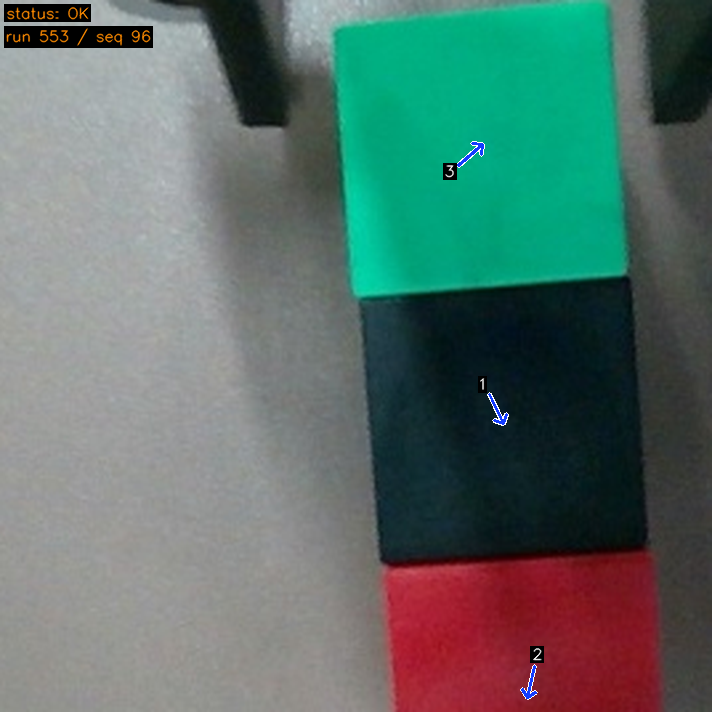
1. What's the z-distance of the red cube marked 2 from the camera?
125 millimeters.
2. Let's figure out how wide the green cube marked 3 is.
33 millimeters.
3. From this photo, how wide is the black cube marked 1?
33 millimeters.
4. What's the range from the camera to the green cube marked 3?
124 millimeters.
